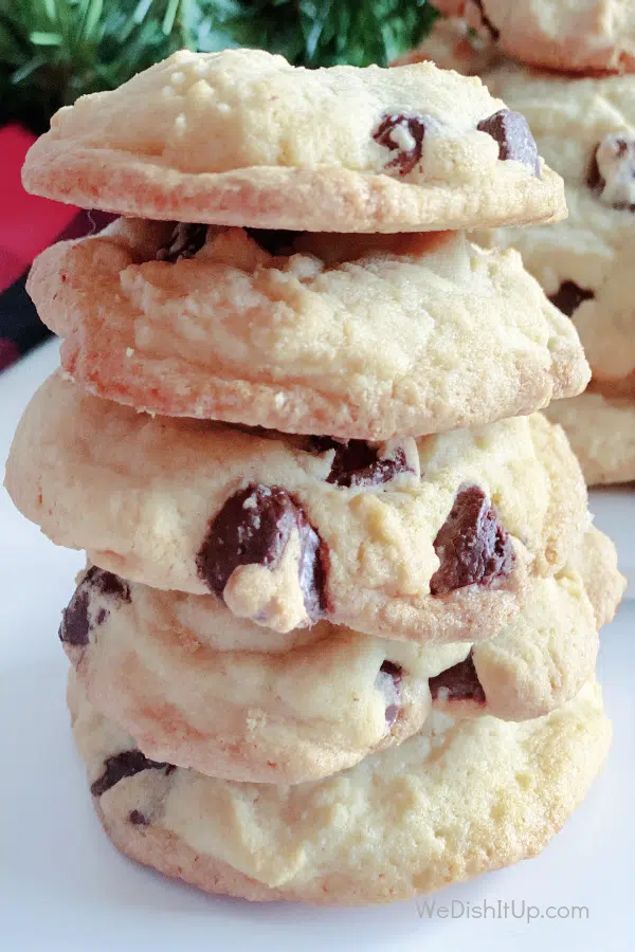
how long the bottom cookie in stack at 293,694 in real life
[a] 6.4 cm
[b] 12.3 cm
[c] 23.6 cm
[a] 6.4 cm
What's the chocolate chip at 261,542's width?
1.3 cm
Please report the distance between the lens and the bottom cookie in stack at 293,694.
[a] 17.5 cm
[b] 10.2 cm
[a] 17.5 cm
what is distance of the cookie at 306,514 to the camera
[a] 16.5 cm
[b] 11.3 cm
[a] 16.5 cm
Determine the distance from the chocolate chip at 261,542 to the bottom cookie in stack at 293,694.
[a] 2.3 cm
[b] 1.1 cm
[a] 2.3 cm
